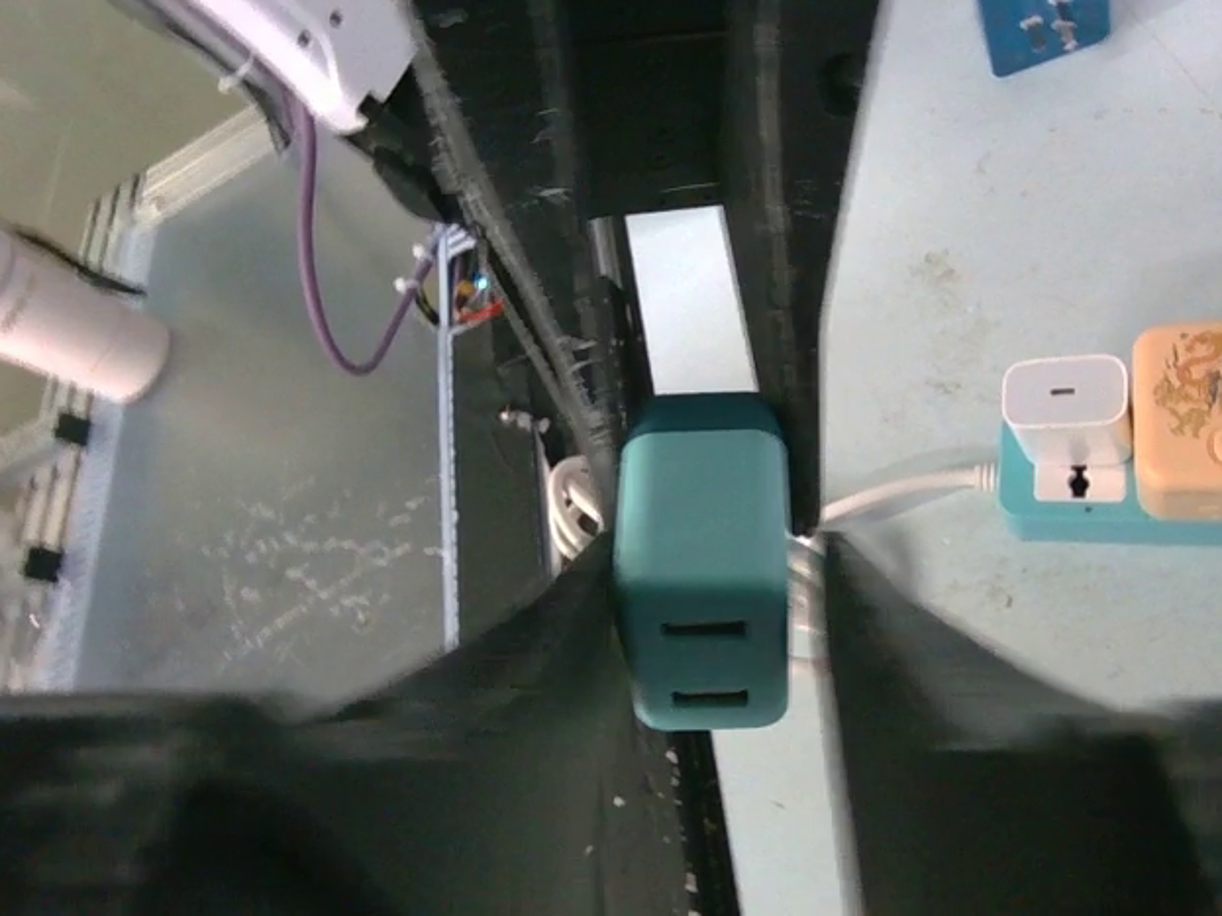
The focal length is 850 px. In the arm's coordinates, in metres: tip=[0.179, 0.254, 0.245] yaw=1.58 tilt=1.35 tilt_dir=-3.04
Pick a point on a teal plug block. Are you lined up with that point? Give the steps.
Teal plug block: pixel (705, 465)
Going straight down, the gripper lands at: (717, 547)
Gap right in the image ~ 0.007 m
Gap up in the image ~ 0.006 m
Image right, in the arm's axes = (cos(yaw), sin(yaw)) = (cos(1.58), sin(1.58)) = (-0.009, 1.000)
Image up, in the arm's axes = (-sin(yaw), cos(yaw)) = (-1.000, -0.009)
Move = gap right * image right + gap up * image up = 0.007 * (-0.009, 1.000) + 0.006 * (-1.000, -0.009) = (-0.006, 0.007) m
New position = tip + move = (0.179, 0.254) + (-0.006, 0.007) = (0.173, 0.261) m
Length of the move = sqrt((-0.006)**2 + 0.007**2) = 0.009 m
Lined up (within 0.02 m)? 0.009 < 0.02, so yes
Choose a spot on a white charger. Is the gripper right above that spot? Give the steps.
White charger: pixel (1064, 391)
Going straight down, the gripper lands at: (717, 547)
Gap right in the image ~ 0.062 m
Gap up in the image ~ 0.099 m
Image right, in the arm's axes = (cos(yaw), sin(yaw)) = (cos(1.58), sin(1.58)) = (-0.009, 1.000)
Image up, in the arm's axes = (-sin(yaw), cos(yaw)) = (-1.000, -0.009)
Move = gap right * image right + gap up * image up = 0.062 * (-0.009, 1.000) + 0.099 * (-1.000, -0.009) = (-0.100, 0.061) m
New position = tip + move = (0.179, 0.254) + (-0.100, 0.061) = (0.079, 0.315) m
Length of the move = sqrt((-0.100)**2 + 0.061**2) = 0.117 m
Lined up (within 0.02 m)? 0.117 >= 0.02, so no
